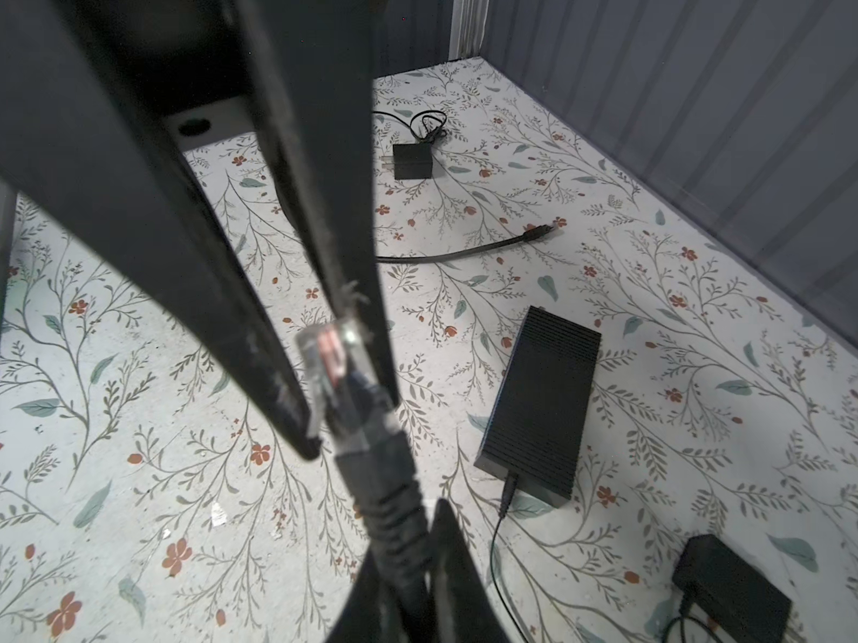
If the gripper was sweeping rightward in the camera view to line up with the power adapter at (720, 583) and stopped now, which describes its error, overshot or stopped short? stopped short
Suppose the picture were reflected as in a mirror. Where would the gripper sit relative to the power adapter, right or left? right
